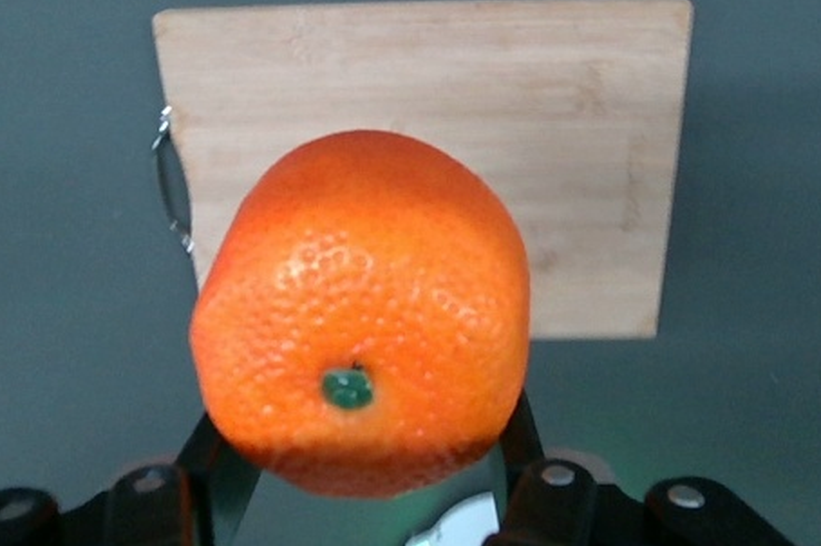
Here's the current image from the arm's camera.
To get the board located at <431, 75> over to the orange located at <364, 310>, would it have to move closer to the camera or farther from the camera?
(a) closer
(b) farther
a
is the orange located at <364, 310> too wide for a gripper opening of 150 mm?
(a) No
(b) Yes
a
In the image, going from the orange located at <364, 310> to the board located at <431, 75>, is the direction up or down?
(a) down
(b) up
b
